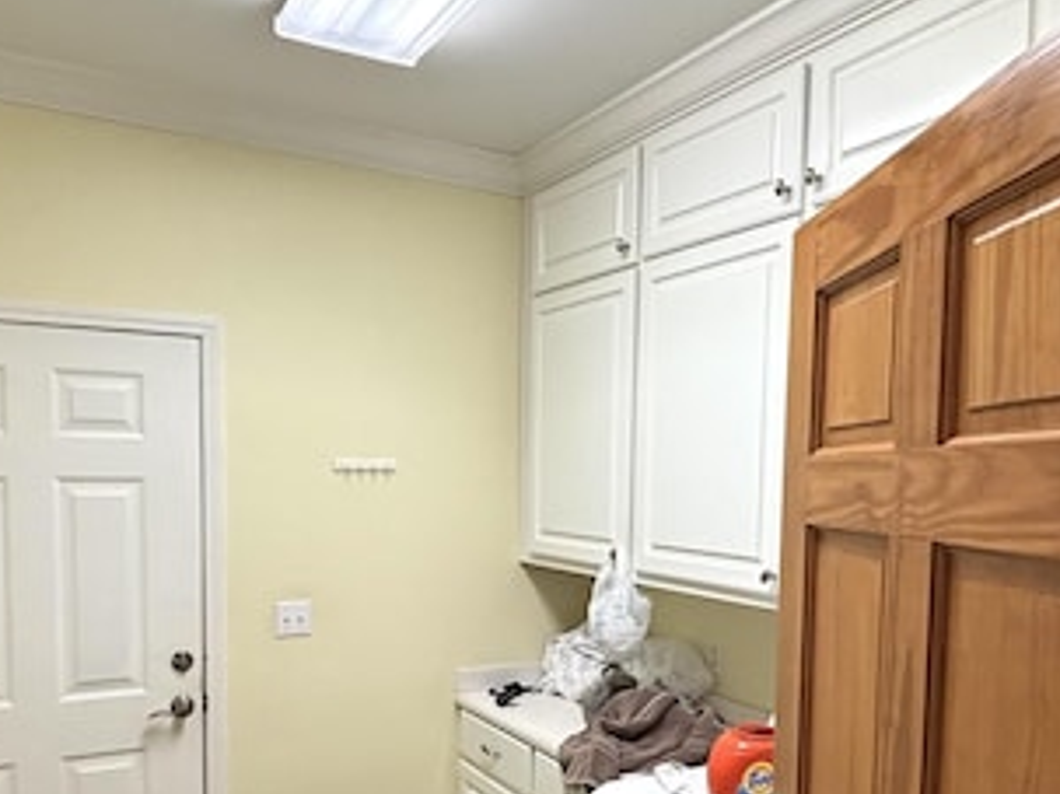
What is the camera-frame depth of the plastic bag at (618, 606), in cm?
250.4
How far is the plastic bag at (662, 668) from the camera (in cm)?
262.4
